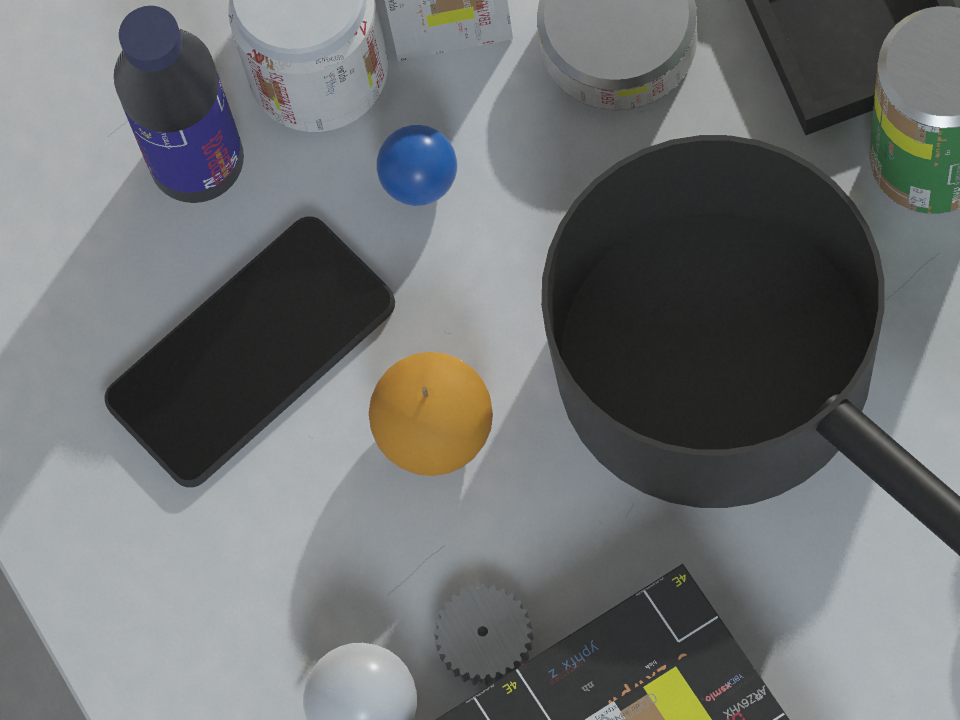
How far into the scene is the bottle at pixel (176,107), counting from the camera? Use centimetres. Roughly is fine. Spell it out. one hundred seventy-two centimetres
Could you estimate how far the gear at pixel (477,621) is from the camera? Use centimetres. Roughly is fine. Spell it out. one hundred seventy-three centimetres
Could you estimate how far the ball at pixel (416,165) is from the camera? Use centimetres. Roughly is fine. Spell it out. one hundred seventy-eight centimetres
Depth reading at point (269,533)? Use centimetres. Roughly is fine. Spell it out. one hundred seventy-six centimetres
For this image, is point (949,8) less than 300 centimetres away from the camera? yes
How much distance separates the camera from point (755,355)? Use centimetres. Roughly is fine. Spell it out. one hundred seventy-seven centimetres
